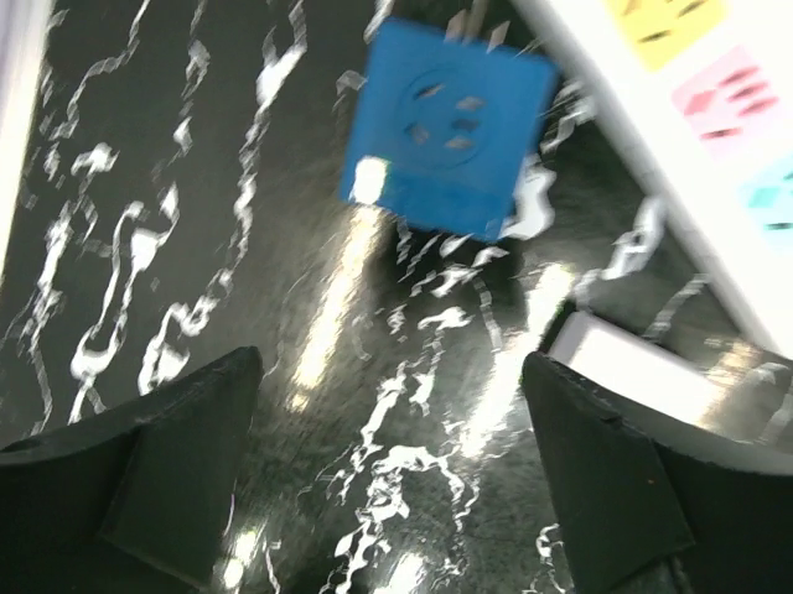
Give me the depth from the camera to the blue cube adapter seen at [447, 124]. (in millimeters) Approximately 156 mm.
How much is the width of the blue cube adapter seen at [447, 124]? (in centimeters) Approximately 6 cm.
